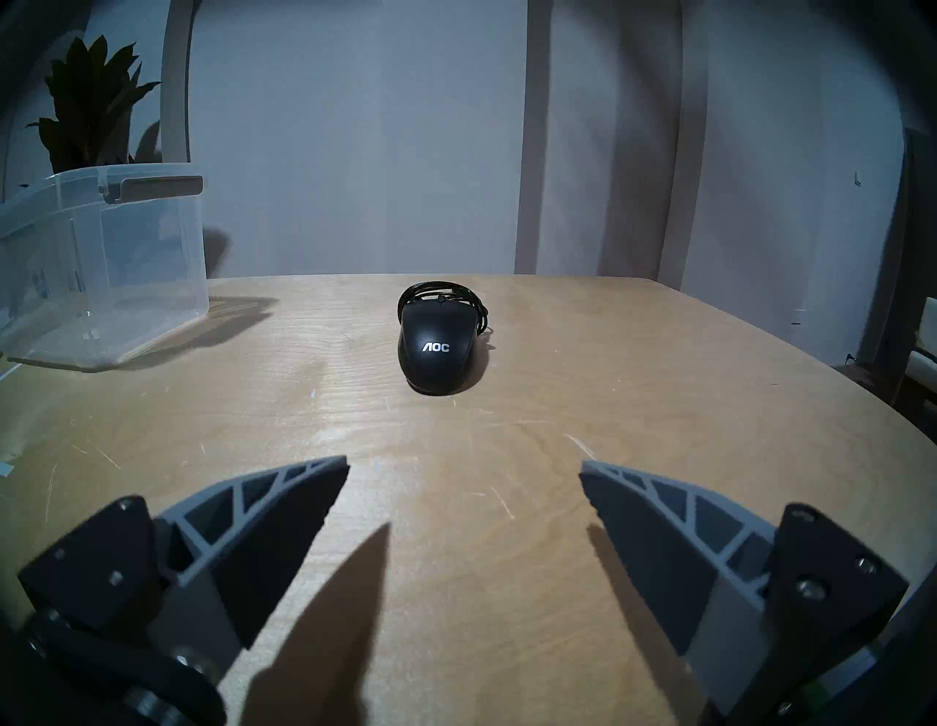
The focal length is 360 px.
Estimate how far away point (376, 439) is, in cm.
19.0
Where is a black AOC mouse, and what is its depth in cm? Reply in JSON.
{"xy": [444, 316], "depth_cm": 25.2}
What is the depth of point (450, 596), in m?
0.113
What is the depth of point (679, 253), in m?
1.518
